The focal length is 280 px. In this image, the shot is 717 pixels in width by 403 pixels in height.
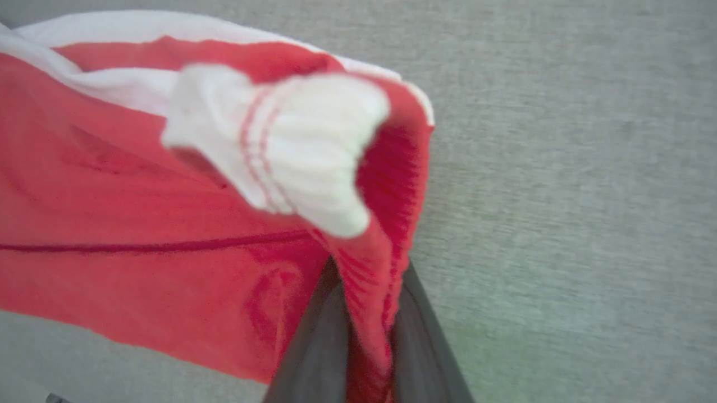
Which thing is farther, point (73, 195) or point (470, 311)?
point (73, 195)

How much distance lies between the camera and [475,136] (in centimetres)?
9.6

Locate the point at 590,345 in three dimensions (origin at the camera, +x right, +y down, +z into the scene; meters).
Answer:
(0.076, 0.047, 0.088)

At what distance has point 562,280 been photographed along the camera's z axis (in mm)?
90

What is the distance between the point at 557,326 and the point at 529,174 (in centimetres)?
5.2

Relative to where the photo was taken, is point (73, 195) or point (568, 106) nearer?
point (568, 106)

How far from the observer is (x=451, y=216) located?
0.097m

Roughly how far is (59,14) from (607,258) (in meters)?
0.279

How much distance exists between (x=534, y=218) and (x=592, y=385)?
59 millimetres

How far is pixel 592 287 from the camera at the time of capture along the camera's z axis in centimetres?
8.8

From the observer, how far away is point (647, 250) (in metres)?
0.085

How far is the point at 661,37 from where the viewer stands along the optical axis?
87 millimetres

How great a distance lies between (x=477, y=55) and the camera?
3.83 inches

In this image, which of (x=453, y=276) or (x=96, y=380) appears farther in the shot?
(x=96, y=380)

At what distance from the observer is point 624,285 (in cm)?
8.6

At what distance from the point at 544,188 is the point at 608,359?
6.0 cm

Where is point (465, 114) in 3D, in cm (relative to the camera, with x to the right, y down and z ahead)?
(3.8, -3.1, 9.7)
